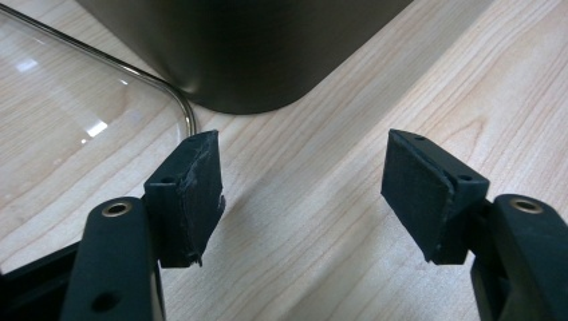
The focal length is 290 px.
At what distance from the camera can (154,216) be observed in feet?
0.232

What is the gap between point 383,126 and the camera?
12.9 centimetres

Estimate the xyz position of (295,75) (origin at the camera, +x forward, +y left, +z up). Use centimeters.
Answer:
(11.8, -0.5, 3.5)

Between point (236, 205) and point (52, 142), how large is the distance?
0.286 feet

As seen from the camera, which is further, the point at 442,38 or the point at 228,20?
the point at 442,38

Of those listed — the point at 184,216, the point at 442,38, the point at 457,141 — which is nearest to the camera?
the point at 184,216

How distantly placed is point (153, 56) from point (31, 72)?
0.232 ft

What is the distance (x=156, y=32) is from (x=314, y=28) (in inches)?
2.24

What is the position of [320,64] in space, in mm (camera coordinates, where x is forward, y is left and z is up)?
(127, -16, 42)

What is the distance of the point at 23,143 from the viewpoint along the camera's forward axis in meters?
0.126

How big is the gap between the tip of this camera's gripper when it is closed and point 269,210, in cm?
2.6

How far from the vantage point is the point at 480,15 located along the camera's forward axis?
160 millimetres

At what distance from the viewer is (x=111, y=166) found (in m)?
0.120

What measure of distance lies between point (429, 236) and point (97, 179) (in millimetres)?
123

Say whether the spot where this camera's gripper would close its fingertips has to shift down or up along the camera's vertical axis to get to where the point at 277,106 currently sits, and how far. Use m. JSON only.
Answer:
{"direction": "up", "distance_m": 0.020}

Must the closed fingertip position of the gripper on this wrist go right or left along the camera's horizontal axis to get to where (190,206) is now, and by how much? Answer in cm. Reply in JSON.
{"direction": "left", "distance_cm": 2.9}

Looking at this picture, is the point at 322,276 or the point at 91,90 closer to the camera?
the point at 322,276

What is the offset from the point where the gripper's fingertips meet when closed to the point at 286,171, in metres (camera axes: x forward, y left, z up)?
(0.012, 0.004, -0.009)

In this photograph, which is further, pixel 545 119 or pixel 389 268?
pixel 545 119

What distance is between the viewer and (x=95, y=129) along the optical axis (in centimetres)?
12.8

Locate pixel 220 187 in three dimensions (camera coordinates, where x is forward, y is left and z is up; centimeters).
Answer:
(10.9, 2.4, -1.0)

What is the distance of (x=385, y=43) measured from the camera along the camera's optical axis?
15.1 cm

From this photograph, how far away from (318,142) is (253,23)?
0.056 meters

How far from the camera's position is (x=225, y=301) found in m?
0.098

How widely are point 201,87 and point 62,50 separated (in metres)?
0.092

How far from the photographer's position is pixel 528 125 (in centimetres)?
12.8

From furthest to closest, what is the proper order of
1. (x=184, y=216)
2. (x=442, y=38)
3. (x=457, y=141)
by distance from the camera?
(x=442, y=38) > (x=457, y=141) > (x=184, y=216)
